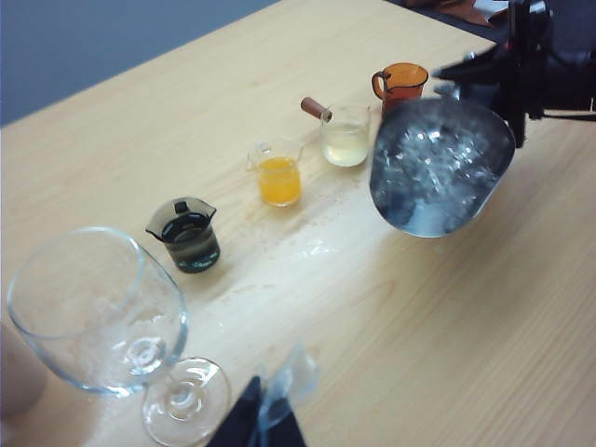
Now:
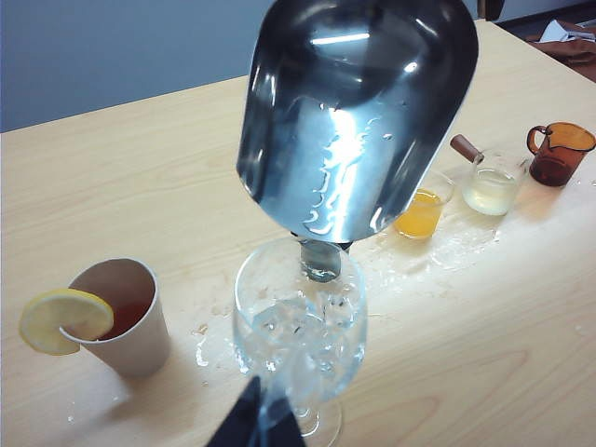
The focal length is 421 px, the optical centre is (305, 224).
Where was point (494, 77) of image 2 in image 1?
[343, 34]
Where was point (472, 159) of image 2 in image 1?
[320, 118]
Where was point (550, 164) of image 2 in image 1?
[393, 104]
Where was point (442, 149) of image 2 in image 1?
[298, 112]
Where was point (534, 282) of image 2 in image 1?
hidden
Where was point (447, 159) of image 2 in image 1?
[307, 122]
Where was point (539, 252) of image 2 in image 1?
hidden
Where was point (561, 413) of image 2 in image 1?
[429, 328]
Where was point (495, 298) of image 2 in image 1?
[362, 240]
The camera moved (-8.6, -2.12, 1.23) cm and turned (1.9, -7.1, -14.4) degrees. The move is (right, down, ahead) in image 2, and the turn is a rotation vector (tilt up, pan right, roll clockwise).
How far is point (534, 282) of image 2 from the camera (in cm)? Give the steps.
Same point in image 1: hidden, so can't triangulate
Depth by eye ≈ 45.0 cm
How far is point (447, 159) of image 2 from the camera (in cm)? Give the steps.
Same point in image 1: (307, 122)
Lens distortion: small
Corrected for the turn = (307, 122) rotated by (-1.9, 7.1, 14.4) degrees = (383, 146)
Shift in x = 383 - 447 = -64 px
Pixels from centre = 383 - 305 = 78 px
Depth = (focal length · move right - pixels from centre · move ahead) / shift = (421 · (-8.6) - 78 · 1.23) / (-64) = (-3620.6 - 95.94) / (-64) = -3716.54 / (-64) = 58.1 cm
